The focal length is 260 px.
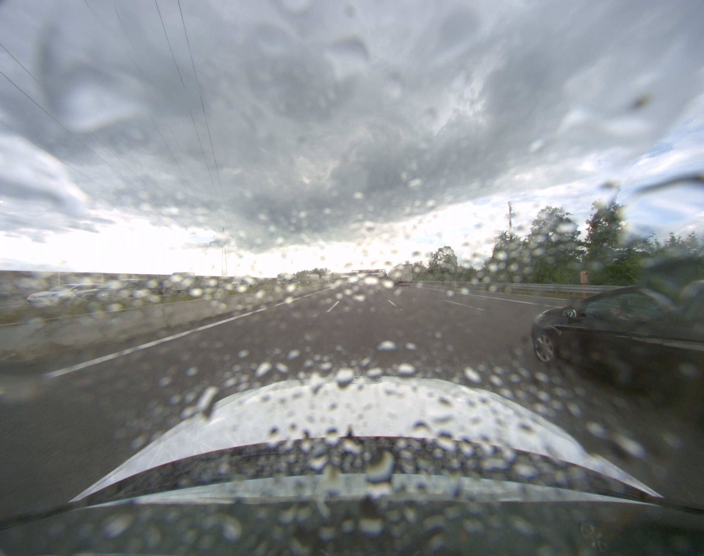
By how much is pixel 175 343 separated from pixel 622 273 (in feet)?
97.0

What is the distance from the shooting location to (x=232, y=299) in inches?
530

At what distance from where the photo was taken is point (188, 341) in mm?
6699

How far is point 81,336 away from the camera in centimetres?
616

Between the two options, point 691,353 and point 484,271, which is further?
point 484,271

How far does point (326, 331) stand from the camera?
7590 mm

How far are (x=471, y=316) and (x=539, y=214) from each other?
4550 centimetres

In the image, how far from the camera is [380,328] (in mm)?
7964

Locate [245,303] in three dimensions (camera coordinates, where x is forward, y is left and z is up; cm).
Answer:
(1483, 625, -148)

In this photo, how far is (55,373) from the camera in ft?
14.8

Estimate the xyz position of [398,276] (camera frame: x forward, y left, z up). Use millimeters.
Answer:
(46749, -7289, -64)

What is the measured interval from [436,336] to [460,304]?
867 centimetres

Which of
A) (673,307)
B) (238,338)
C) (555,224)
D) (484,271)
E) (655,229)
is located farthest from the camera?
(484,271)

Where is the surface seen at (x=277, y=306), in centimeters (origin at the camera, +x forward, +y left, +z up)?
(1521, 461, -173)

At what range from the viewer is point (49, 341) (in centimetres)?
552

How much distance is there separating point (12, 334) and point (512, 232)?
193ft

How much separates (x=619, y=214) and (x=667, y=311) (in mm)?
39582

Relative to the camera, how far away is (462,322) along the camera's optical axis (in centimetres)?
876

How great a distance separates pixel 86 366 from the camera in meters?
4.88

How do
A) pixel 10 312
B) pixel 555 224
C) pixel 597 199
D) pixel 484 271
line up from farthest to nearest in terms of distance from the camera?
pixel 484 271
pixel 555 224
pixel 597 199
pixel 10 312

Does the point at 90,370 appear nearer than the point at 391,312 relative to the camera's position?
Yes

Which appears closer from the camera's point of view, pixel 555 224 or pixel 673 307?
pixel 673 307

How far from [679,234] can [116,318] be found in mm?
28003
